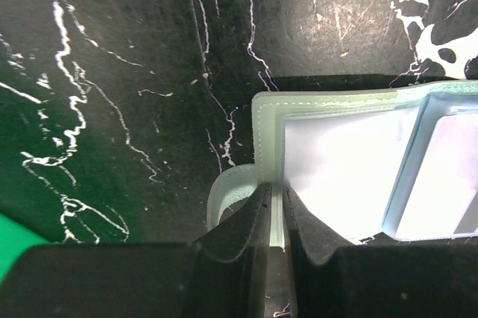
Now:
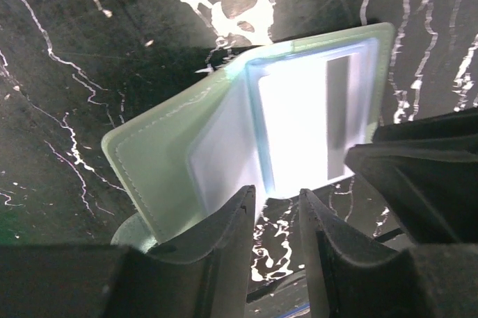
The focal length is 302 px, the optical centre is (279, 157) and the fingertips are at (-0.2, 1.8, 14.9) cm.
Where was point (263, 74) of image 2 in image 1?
[447, 113]
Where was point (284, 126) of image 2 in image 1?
[439, 169]
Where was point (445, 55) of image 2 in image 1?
out of view
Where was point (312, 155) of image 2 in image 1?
[451, 205]
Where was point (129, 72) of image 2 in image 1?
[311, 80]
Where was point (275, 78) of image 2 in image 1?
[459, 119]
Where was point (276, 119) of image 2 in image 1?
[435, 160]
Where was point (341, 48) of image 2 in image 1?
out of view
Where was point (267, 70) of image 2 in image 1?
[453, 109]
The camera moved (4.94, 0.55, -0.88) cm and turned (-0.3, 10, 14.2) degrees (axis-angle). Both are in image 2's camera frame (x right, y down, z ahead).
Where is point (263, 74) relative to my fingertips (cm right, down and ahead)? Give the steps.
Same point in image 1: (447, 113)
Lens distortion: small
With the camera's turn undone = (447, 113) rotated by (0.3, -10, -14.2) degrees = (370, 84)
Parallax in x = 370 − 263 = 107 px
Pixels from centre = 370 − 279 = 91 px
Depth = (focal length × move right − pixels from centre × move ahead) ÷ parallax = (302 × 4.94 − 91 × (-0.88)) ÷ 107 = (1491.88 − (-80.08)) ÷ 107 = 1571.96 ÷ 107 = 14.7 cm
Right of the camera = (x − centre x) × depth ÷ focal length = (263 − 279) × 14.7 ÷ 302 = -0.8 cm
Down from the camera = (y − centre y) × depth ÷ focal length = (74 − 157) × 14.7 ÷ 302 = -4.0 cm
From the fingertips = (right, down, depth) − fingertips = (-0.8, -4.0, 14.7) − (-0.2, 1.8, 14.9) = (-0.6, -5.8, -0.2) cm
Would closing now pinch that exact spot? no
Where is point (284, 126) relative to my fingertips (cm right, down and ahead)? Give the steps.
Same point in image 1: (439, 169)
Lens distortion: small
With the camera's turn undone = (439, 169) rotated by (0.3, -10, -14.2) degrees = (375, 136)
Parallax in x = 375 − 284 = 91 px
Pixels from centre = 375 − 279 = 96 px
Depth = (focal length × move right − pixels from centre × move ahead) ÷ parallax = (302 × 4.94 − 96 × (-0.88)) ÷ 91 = (1491.88 − (-84.48)) ÷ 91 = 1576.36 ÷ 91 = 17.3 cm
Right of the camera = (x − centre x) × depth ÷ focal length = (284 − 279) × 17.3 ÷ 302 = 0.3 cm
Down from the camera = (y − centre y) × depth ÷ focal length = (126 − 157) × 17.3 ÷ 302 = -1.8 cm
From the fingertips = (right, down, depth) − fingertips = (0.3, -1.8, 17.3) − (-0.2, 1.8, 14.9) = (0.5, -3.6, 2.4) cm
Would closing now pinch that exact spot? no
